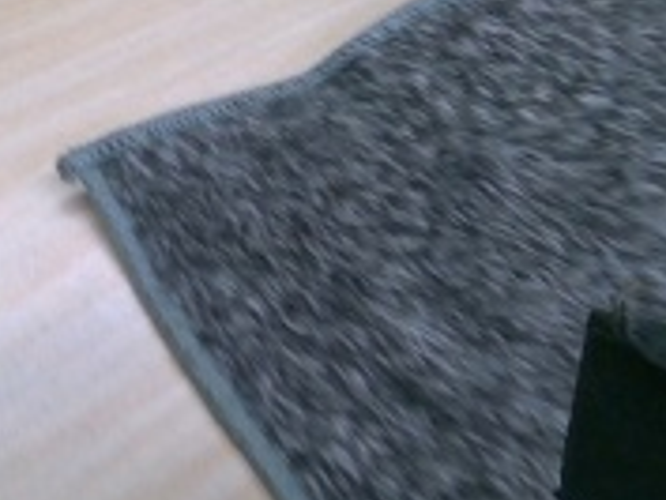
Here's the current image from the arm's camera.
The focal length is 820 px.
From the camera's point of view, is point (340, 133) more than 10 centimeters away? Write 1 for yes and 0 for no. 1
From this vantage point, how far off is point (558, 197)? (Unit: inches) Depth: 7.7 inches.
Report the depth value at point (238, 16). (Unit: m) 0.203 meters from the camera.
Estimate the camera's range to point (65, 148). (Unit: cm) It's about 17.3 centimeters away.
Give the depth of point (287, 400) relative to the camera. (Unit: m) Roughly 0.156 meters from the viewpoint.
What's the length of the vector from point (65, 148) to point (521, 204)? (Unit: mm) It's about 100 millimeters.
